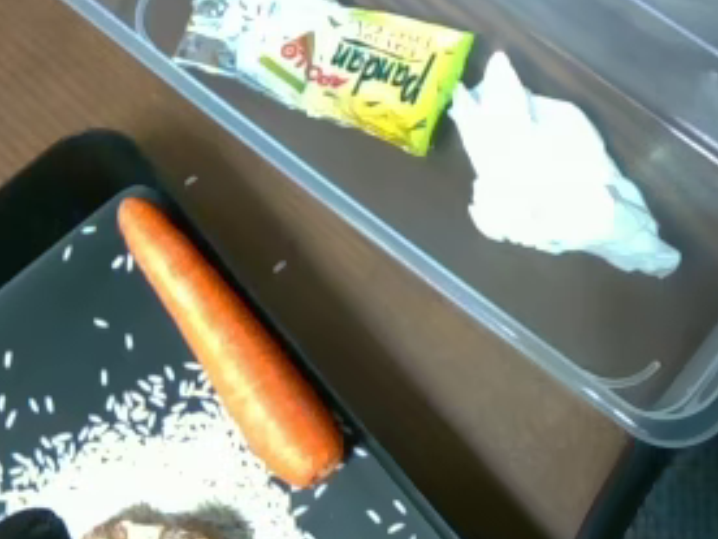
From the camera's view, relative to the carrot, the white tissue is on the right.
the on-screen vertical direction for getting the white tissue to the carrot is down
